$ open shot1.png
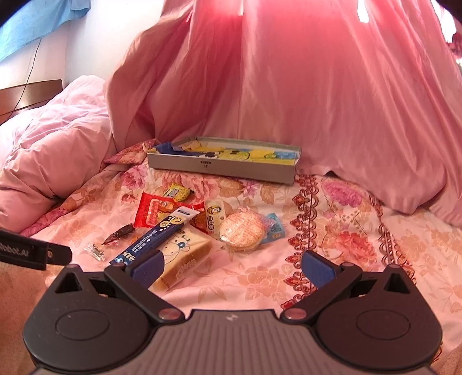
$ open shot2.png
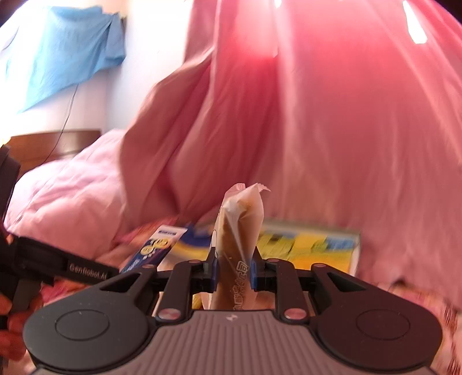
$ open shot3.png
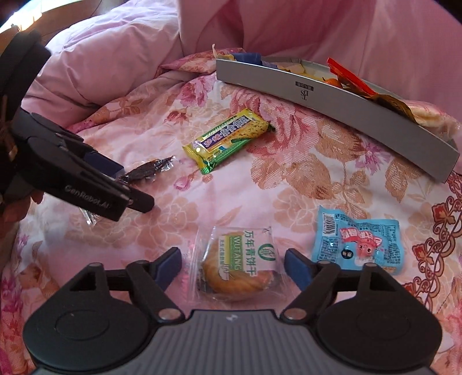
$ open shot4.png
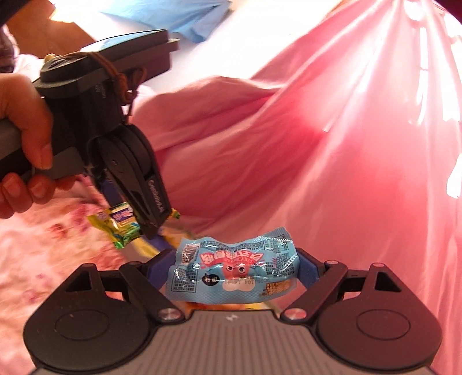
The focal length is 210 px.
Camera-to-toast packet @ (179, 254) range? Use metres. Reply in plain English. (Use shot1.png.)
Somewhere near 0.282 m.

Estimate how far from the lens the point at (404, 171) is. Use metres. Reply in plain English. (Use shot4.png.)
Roughly 0.440 m.

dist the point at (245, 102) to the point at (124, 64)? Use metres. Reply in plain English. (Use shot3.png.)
I get 0.269 m.

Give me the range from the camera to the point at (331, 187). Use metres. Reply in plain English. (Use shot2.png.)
Roughly 0.435 m from the viewpoint.

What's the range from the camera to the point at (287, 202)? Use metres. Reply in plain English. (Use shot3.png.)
It's roughly 0.203 m from the lens.

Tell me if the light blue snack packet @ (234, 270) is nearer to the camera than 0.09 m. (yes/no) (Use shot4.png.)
no

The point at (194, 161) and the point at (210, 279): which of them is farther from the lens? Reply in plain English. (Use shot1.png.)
It's the point at (194, 161).

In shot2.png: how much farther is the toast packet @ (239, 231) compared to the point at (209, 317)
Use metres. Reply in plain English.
Around 0.058 m, I think.

